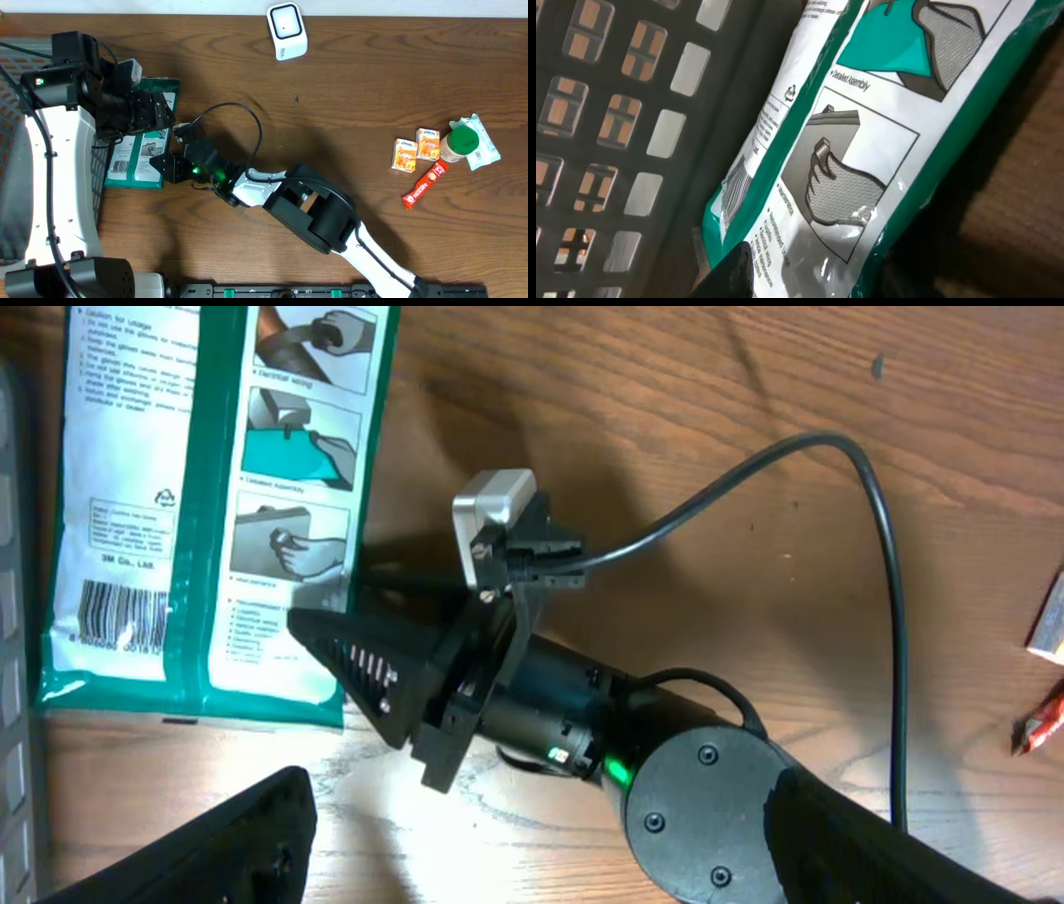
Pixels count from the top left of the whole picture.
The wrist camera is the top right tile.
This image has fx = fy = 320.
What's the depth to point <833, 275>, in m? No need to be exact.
0.08
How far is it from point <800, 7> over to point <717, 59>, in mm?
64
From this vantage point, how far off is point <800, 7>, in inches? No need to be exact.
8
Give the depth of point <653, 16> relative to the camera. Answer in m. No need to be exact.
0.15
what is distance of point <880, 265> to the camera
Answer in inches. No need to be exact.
3
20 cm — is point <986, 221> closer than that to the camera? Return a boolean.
True
